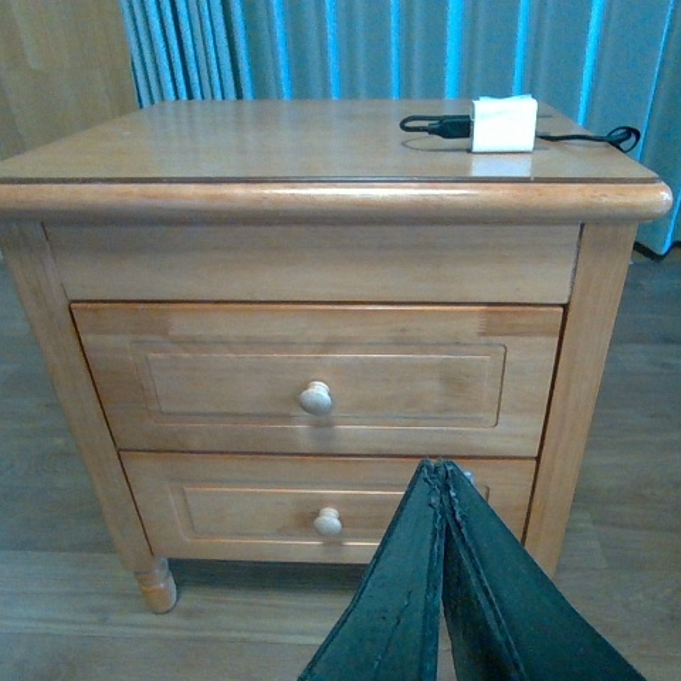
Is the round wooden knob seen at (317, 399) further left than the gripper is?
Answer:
yes
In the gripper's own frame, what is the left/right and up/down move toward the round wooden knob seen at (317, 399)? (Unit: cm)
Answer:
left by 5.5 cm / down by 18.4 cm
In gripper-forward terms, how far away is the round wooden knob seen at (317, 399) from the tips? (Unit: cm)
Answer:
28.3 cm
